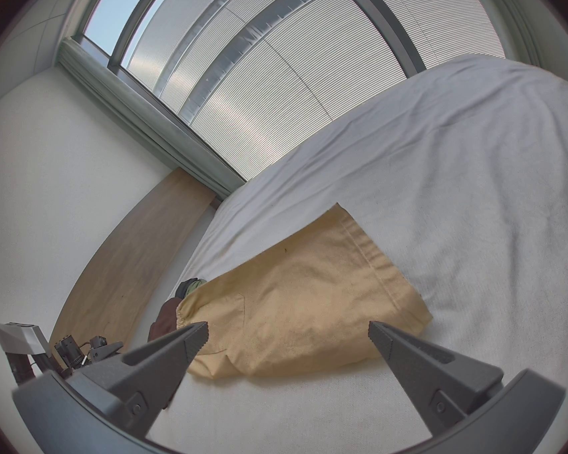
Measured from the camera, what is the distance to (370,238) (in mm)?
236

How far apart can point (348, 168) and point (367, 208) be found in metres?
0.177

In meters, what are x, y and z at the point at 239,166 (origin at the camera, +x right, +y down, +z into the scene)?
(-0.341, -0.470, 1.286)

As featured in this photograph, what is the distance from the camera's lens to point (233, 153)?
1226 mm

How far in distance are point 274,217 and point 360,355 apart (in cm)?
41.4

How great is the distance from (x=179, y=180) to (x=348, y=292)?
1407 mm

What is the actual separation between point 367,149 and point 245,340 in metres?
0.502

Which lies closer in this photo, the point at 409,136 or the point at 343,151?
the point at 409,136

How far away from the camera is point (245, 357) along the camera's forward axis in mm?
211

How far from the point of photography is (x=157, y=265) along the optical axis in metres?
0.863

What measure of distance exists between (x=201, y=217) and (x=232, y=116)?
755 millimetres

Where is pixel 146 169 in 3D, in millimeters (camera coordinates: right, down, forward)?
(-1043, -450, 1080)

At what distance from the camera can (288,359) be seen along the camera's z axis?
16.7cm

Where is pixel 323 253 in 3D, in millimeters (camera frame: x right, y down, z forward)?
(64, 43, 275)

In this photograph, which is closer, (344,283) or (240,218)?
(344,283)

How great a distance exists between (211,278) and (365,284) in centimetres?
52.9

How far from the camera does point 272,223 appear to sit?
492mm

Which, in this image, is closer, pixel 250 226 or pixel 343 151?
pixel 343 151

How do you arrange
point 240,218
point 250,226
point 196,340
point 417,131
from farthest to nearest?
point 240,218
point 250,226
point 417,131
point 196,340

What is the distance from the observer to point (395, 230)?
0.697 feet

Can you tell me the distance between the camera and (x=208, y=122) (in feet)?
3.561

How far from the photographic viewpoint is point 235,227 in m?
0.698

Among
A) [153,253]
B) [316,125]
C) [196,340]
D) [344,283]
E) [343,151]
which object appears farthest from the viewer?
[316,125]
